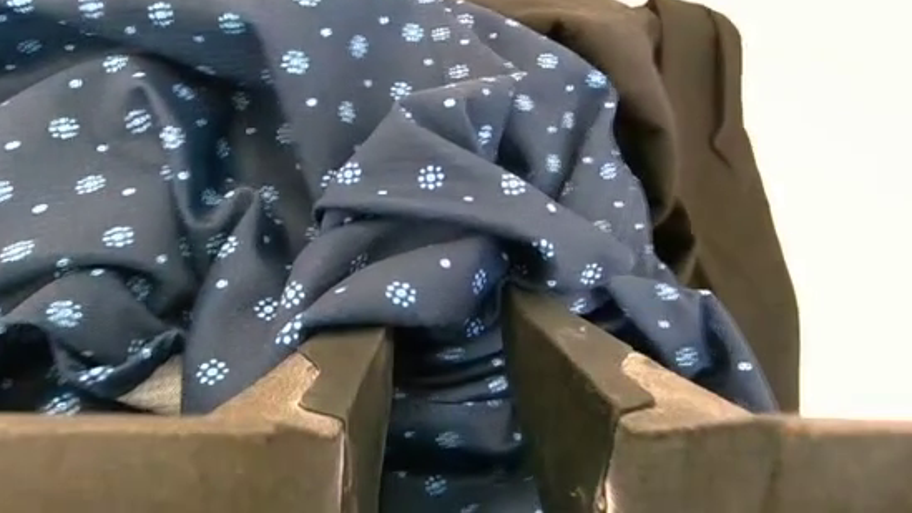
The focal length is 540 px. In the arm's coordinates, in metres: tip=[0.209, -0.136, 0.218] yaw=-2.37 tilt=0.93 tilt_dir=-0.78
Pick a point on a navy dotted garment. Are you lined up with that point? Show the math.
Navy dotted garment: pixel (444, 314)
Where the gripper would land, going straight down: (442, 308)
Offset right in the picture ~ -0.001 m
Offset up in the picture ~ -0.009 m
Picture right, in the arm's axes = (cos(yaw), sin(yaw)) = (cos(-2.37), sin(-2.37)) = (-0.717, -0.697)
Picture up, in the arm's axes = (-sin(yaw), cos(yaw)) = (0.697, -0.717)
Move = offset right * picture right + offset up * picture up = -0.001 * (-0.717, -0.697) + (-0.009) * (0.697, -0.717) = (-0.006, 0.007) m
Goal = tip + move = (0.209, -0.136) + (-0.006, 0.007) = (0.203, -0.129) m
Distance to move = sqrt((-0.006)**2 + 0.007**2) = 0.009 m
Lined up (within 0.02 m)? 0.009 < 0.02, so yes
